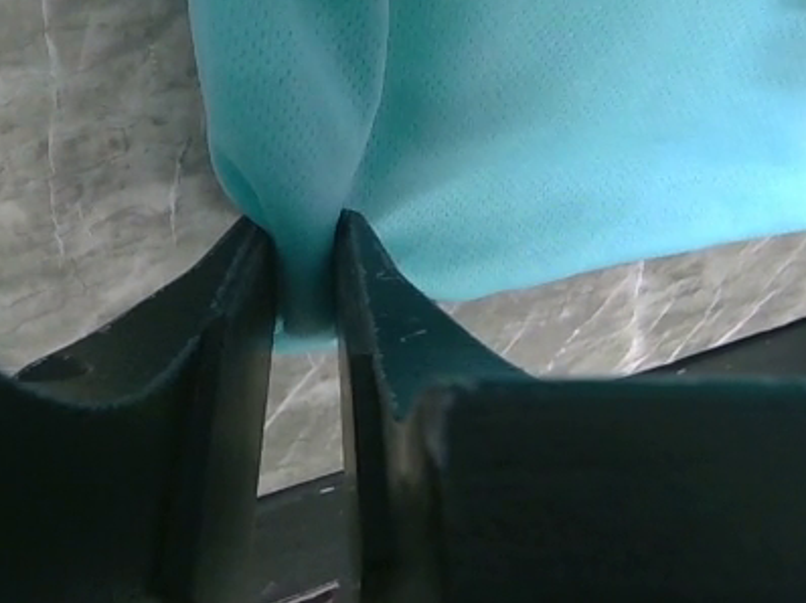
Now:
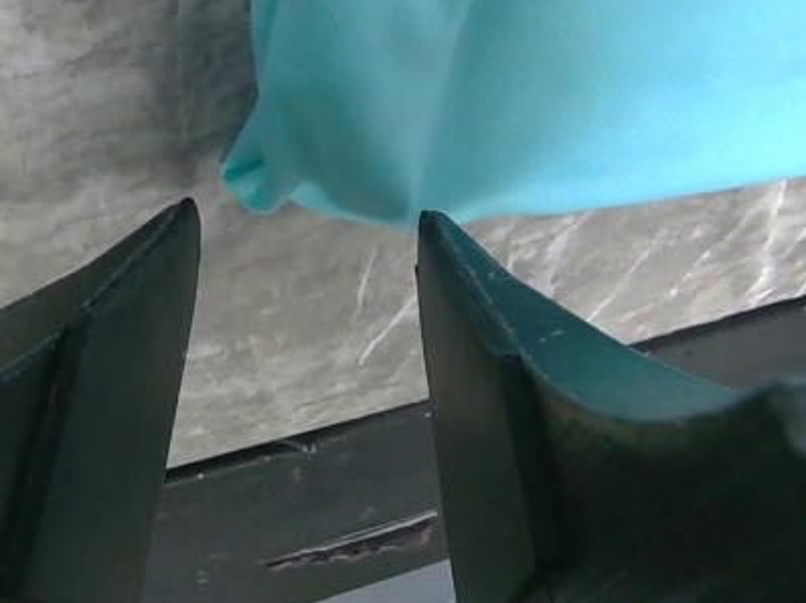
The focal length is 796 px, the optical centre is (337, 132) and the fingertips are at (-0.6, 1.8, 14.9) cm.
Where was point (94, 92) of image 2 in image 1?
out of view
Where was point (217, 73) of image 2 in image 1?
[89, 201]
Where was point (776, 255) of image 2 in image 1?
[644, 328]
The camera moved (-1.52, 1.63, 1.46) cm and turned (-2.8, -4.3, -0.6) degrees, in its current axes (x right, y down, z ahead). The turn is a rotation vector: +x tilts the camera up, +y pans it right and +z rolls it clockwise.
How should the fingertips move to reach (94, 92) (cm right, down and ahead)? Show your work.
Match in image 1: out of view, so can't triangulate
Estimated depth ≈ 14.1 cm
Right of the camera = (x - centre x) × depth / focal length = (94 - 337) × 14.1 / 796 = -4.3 cm
Down from the camera = (y - centre y) × depth / focal length = (92 - 132) × 14.1 / 796 = -0.7 cm
From the fingertips = (right, down, depth) - fingertips = (-4.3, -0.7, 14.1) - (-0.6, 1.8, 14.9) = (-3.7, -2.5, -0.8) cm
Would closing now pinch that exact spot? no
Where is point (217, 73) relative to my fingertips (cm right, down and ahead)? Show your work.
Match in image 1: (89, 201)
Lens distortion: small
With the camera's turn undone = (89, 201) rotated by (2.8, 4.3, 0.6) degrees = (153, 159)
Disparity in y = 159 - 73 = 86 px
Pixels from centre = 159 - 132 = 27 px
Depth = (focal length × move down - pixels from centre × move ahead) / disparity = (796 × 1.63 - 27 × 1.46) / 86 = (1297.48 - 39.42) / 86 = 1258.06 / 86 = 14.6 cm
Right of the camera = (x - centre x) × depth / focal length = (217 - 337) × 14.6 / 796 = -2.2 cm
Down from the camera = (y - centre y) × depth / focal length = (73 - 132) × 14.6 / 796 = -1.1 cm
From the fingertips = (right, down, depth) - fingertips = (-2.2, -1.1, 14.6) - (-0.6, 1.8, 14.9) = (-1.6, -2.9, -0.3) cm
Would closing now pinch that exact spot? no
